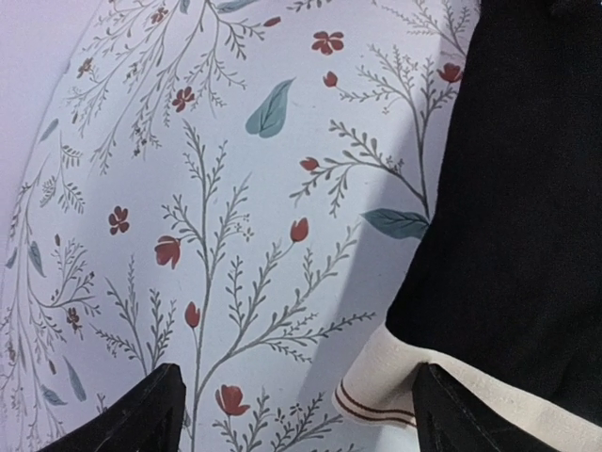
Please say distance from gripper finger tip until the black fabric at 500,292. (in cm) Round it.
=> 7 centimeters
